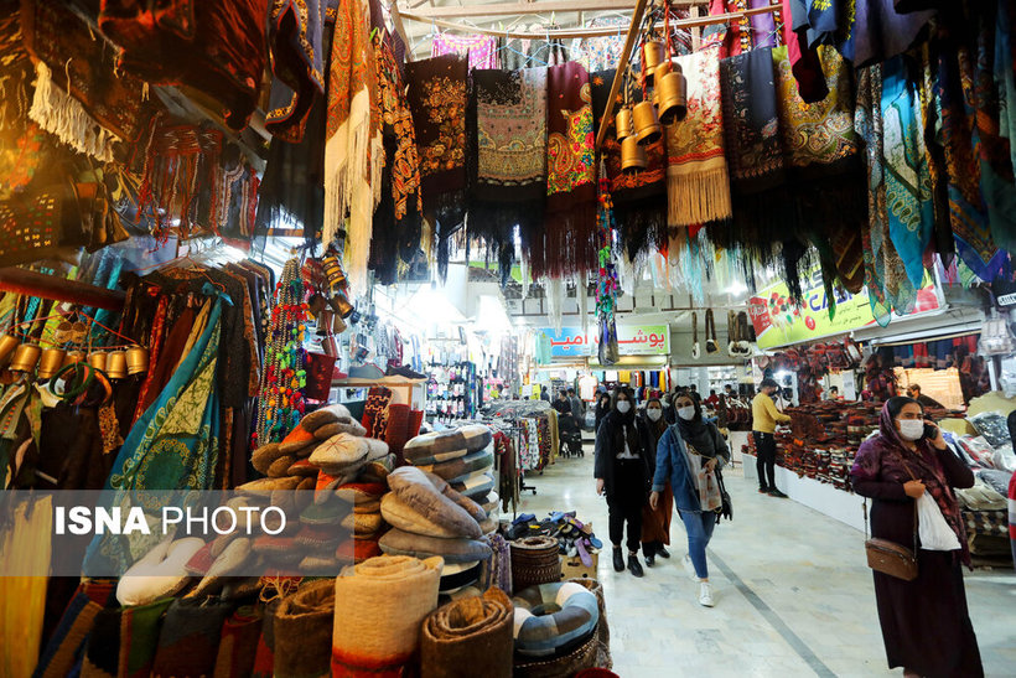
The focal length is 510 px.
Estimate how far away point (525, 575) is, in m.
1.68
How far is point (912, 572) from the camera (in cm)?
239.8
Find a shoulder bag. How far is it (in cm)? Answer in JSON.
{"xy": [892, 550], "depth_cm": 245.7}
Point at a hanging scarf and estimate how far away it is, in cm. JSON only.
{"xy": [395, 171], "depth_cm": 193.7}
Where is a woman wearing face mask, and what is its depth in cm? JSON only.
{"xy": [691, 484], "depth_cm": 343.9}
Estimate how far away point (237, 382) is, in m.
1.97
